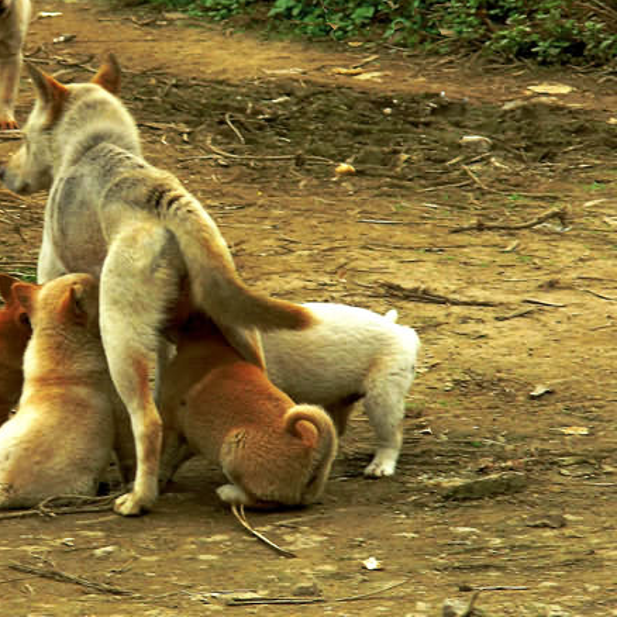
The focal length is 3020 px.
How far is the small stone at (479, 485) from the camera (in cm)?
1057.8
